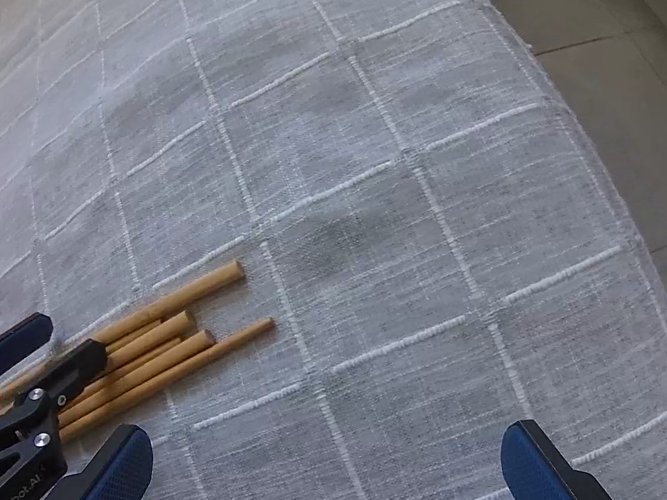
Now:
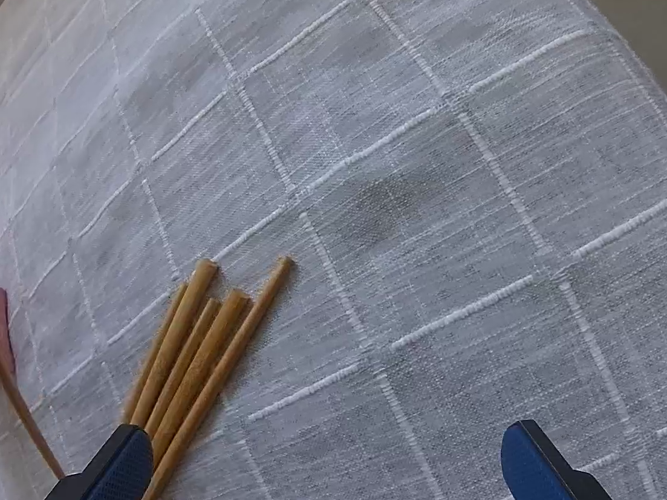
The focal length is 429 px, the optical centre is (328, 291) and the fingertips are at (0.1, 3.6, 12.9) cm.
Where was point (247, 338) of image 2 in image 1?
[199, 352]
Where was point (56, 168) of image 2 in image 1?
[32, 167]
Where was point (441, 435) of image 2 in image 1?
[372, 453]
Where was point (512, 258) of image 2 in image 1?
[448, 299]
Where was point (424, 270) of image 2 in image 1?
[368, 304]
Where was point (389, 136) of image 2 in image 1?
[349, 182]
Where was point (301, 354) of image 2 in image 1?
[249, 371]
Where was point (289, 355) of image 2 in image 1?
[238, 371]
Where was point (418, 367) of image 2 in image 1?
[355, 390]
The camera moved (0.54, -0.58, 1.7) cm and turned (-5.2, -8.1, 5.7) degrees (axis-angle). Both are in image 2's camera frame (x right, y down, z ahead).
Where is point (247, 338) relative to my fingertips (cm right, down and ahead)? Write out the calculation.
Same point in image 1: (199, 352)
Lens distortion: too large to triangulate
Estimated depth ~ 18.0 cm
Right of the camera = (x - centre x) * depth / focal length = (247 - 328) * 18.0 / 429 = -3.4 cm
Down from the camera = (y - centre y) * depth / focal length = (338 - 291) * 18.0 / 429 = 2.0 cm
From the fingertips = (right, down, depth) - fingertips = (-3.4, 2.0, 18.0) - (0.1, 3.6, 12.9) = (-3.5, -1.6, 5.1) cm
Between the fingers? no
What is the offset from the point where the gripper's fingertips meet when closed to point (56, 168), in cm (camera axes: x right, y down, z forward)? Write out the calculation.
Same point in image 1: (32, 167)
Lens distortion: too large to triangulate
Estimated depth ~ 25.5 cm
Right of the camera ~ -19.6 cm
Down from the camera ~ -8.8 cm
From the fingertips = (right, down, depth) - fingertips = (-19.6, -8.8, 25.5) - (0.1, 3.6, 12.9) = (-19.7, -12.4, 12.6) cm
Between the fingers? no
